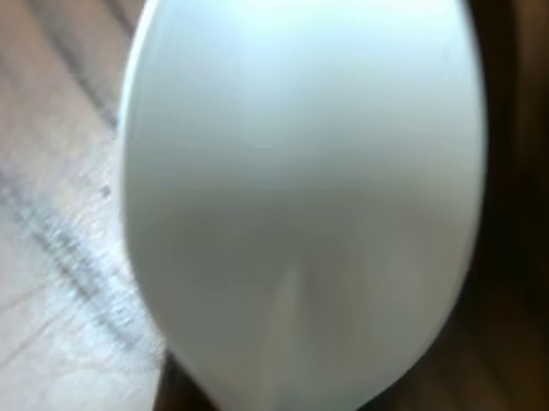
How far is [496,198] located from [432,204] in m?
0.011

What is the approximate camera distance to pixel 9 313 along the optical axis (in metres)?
0.094

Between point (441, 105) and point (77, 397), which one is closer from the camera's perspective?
point (441, 105)

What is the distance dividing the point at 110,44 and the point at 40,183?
0.020 m

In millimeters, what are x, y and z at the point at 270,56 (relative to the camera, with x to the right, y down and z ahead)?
(0, -15, 70)

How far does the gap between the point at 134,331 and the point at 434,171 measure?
0.046 m

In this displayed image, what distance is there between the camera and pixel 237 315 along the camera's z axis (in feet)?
0.264

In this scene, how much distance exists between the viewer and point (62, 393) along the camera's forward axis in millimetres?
97

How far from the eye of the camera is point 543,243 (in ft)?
0.257

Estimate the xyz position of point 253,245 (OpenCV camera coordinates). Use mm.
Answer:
(-2, 5, 77)

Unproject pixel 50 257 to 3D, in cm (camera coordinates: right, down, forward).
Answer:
(-2.8, 0.7, 9.0)

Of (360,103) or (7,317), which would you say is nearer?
(360,103)

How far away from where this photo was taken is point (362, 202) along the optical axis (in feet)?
0.239

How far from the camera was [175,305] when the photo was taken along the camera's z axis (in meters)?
0.081

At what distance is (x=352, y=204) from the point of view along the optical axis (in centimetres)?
7.3

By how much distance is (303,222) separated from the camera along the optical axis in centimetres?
7.5

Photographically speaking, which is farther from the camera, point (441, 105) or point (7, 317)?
point (7, 317)

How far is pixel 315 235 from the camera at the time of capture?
0.075 metres

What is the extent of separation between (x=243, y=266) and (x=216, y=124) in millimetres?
16

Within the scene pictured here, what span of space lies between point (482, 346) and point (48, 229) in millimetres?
57

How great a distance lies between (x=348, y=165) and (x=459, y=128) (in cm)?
1.2
